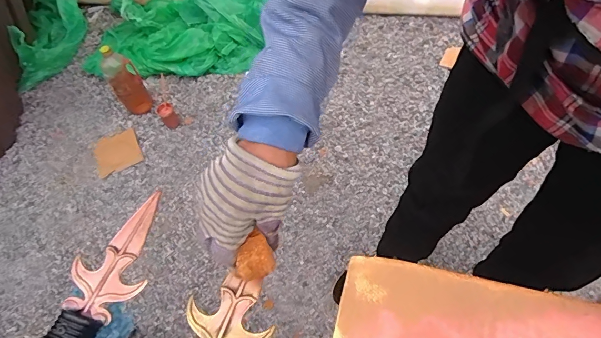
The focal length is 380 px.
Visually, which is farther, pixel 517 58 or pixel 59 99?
pixel 59 99

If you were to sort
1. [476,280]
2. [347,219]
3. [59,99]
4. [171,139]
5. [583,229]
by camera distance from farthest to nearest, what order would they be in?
[59,99]
[171,139]
[347,219]
[583,229]
[476,280]

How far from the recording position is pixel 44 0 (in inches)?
62.52

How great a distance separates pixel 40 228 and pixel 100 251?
0.23 meters

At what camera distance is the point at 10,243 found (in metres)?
1.11

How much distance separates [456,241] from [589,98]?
0.77 metres

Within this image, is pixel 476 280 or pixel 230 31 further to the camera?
pixel 230 31

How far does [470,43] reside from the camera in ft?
1.49

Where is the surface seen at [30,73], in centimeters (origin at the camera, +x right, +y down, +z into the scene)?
(-99.2, -35.1, 137.8)

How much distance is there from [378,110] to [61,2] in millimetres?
1306

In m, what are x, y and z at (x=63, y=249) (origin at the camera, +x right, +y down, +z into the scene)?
(-0.688, 0.233, 1.090)

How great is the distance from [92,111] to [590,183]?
1.41m

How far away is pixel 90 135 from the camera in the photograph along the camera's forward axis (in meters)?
1.29

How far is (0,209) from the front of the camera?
45.72 inches

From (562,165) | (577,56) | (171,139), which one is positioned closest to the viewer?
(577,56)

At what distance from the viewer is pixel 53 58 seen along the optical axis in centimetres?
142.2

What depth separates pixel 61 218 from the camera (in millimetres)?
1137

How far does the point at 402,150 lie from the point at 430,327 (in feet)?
3.20

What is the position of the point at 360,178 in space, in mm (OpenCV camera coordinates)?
(180, 29, 1134)

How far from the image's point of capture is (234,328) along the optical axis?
1.108ft

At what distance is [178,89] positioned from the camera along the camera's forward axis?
1371 millimetres

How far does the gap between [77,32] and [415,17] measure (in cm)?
133.4

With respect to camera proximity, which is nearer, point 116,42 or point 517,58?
point 517,58
